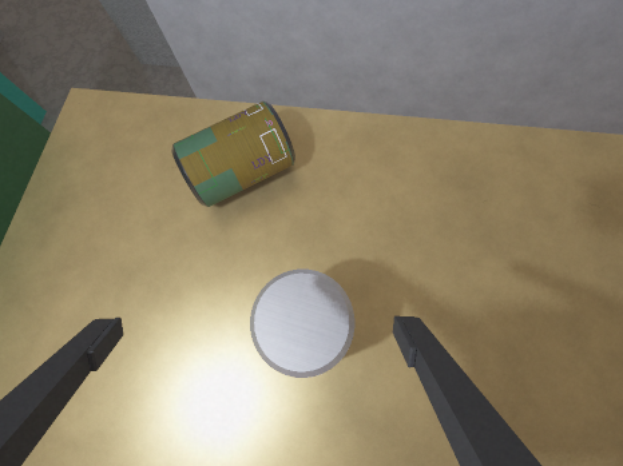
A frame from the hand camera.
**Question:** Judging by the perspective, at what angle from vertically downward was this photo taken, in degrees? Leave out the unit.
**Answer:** 18

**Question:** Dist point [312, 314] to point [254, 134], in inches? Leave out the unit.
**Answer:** 7.3

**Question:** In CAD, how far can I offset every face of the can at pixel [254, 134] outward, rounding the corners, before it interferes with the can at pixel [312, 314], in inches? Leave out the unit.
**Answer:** 4.6

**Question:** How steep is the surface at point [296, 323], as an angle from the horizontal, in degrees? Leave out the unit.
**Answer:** 0

